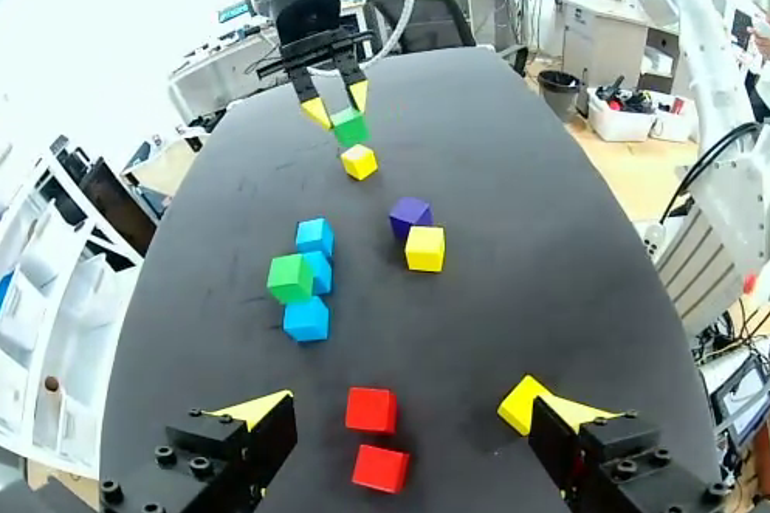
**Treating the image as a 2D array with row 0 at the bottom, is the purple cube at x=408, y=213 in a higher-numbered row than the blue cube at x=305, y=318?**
yes

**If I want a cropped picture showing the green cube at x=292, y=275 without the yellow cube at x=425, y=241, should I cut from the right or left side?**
right

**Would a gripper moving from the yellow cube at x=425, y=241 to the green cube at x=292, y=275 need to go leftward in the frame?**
yes

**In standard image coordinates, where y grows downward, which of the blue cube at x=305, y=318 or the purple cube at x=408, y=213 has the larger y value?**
the blue cube

